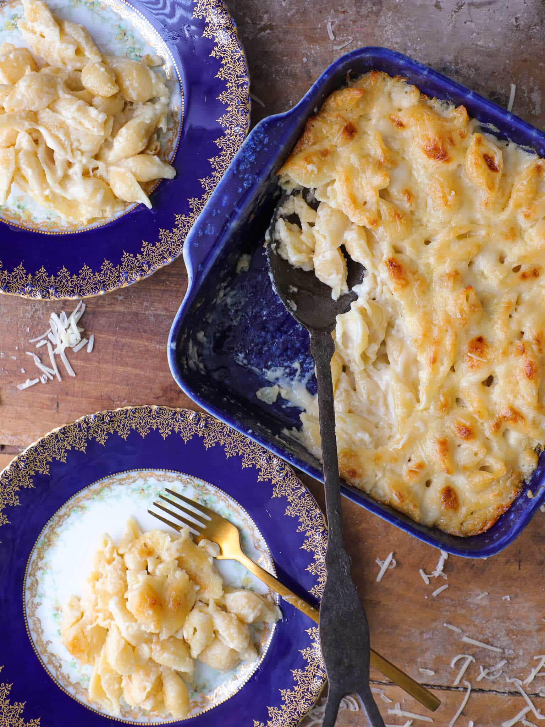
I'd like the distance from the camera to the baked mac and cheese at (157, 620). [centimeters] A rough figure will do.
approx. 45 cm
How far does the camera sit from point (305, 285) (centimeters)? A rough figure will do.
approx. 42 cm
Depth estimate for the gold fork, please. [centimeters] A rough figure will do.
approx. 47 cm
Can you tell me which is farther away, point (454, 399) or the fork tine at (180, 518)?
the fork tine at (180, 518)
